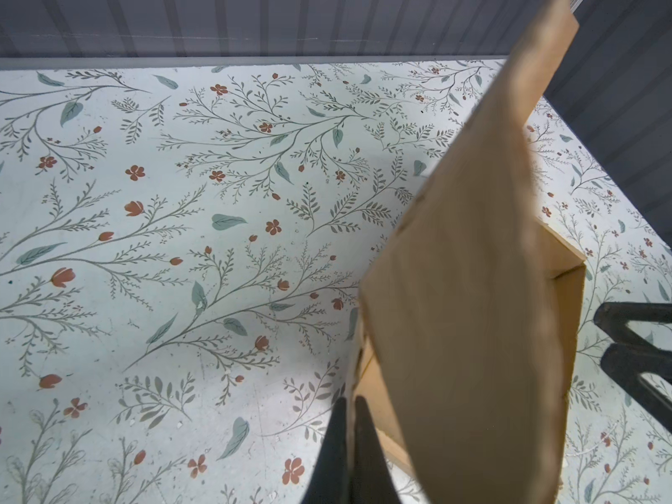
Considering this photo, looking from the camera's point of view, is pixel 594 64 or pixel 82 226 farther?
pixel 594 64

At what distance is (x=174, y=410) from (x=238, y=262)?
12.0cm

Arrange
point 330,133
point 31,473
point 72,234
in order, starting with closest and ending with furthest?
point 31,473, point 72,234, point 330,133

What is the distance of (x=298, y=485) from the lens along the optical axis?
214mm

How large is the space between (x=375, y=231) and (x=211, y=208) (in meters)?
0.176

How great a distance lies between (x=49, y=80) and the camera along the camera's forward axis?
312 millimetres

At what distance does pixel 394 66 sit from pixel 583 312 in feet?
1.448

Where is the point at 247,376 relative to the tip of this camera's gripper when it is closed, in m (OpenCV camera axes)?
(-0.076, 0.045, 0.144)

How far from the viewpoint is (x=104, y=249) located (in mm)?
255

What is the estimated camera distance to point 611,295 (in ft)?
1.209

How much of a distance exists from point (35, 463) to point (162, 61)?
0.396 meters

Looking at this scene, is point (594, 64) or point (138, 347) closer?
point (138, 347)

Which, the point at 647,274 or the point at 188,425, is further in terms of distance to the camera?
the point at 647,274

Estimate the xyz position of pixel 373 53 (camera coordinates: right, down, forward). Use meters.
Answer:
(0.068, -0.332, 0.504)

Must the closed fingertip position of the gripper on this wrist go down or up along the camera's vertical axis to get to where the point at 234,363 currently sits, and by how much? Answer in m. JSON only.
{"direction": "down", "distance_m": 0.035}

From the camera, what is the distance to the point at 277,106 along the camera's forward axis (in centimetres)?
37.3

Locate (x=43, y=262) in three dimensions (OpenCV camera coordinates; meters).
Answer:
(-0.236, 0.008, 0.240)

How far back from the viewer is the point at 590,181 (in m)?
0.470

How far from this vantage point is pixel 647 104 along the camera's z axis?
1.580 ft

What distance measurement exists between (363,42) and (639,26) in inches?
19.14

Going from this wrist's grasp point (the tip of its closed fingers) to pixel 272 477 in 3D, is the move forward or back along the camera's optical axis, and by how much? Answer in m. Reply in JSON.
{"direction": "forward", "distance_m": 0.119}

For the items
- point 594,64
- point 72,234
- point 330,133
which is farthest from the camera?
point 594,64

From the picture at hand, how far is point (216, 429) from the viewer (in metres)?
0.218

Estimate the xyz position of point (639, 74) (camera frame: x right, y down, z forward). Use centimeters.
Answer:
(54.7, -29.9, 48.3)

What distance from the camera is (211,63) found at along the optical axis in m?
0.381

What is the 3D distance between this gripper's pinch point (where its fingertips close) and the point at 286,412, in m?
0.162

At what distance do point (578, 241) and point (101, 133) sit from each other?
0.612 m
